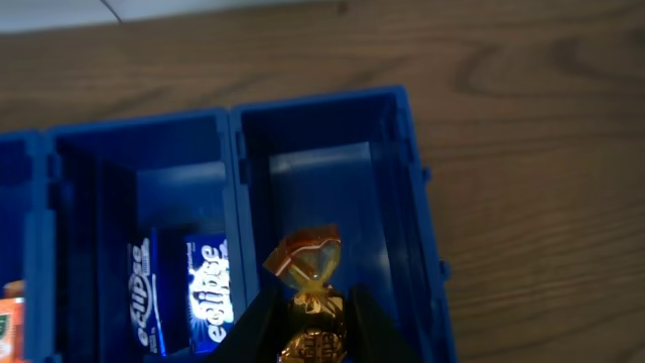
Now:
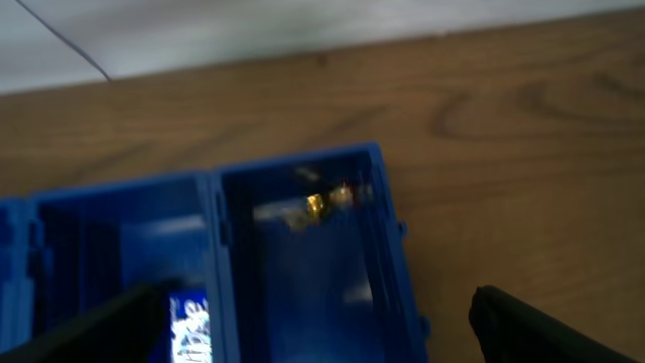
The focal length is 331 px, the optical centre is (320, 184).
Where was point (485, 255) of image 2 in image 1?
[503, 213]
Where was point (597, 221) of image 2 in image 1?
[620, 183]
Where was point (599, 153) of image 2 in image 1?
[629, 114]
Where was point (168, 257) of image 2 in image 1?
[184, 204]
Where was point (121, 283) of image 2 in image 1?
[137, 227]
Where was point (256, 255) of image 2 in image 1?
[272, 204]
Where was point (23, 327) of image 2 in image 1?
[47, 255]
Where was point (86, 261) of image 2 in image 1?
[103, 201]
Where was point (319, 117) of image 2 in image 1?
[339, 67]
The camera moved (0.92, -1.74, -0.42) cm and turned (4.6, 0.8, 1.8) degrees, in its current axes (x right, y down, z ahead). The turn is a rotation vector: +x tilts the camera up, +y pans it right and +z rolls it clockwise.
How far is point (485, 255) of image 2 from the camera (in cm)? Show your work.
Match in image 1: (503, 213)
Lens distortion: small
With the camera's turn undone = (503, 213) rotated by (-4.6, -0.8, -1.8) degrees = (500, 234)
Shift in y = 234 - 255 = -21 px
Pixels from centre = 234 - 184 = 50 px
Depth = (focal length * move down - pixels from centre * move ahead) / shift = (331 * (-1.74) - 50 * (-0.42)) / (-21) = (-575.94 - (-21)) / (-21) = -554.94 / (-21) = 26.4 cm
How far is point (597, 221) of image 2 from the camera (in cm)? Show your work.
Match in image 1: (620, 183)
Lens distortion: small
With the camera's turn undone = (620, 183) rotated by (-4.6, -0.8, -1.8) degrees = (612, 200)
Shift in y = 200 - 221 = -21 px
Pixels from centre = 200 - 184 = 16 px
Depth = (focal length * move down - pixels from centre * move ahead) / shift = (331 * (-1.74) - 16 * (-0.42)) / (-21) = (-575.94 - (-6.72)) / (-21) = -569.22 / (-21) = 27.1 cm
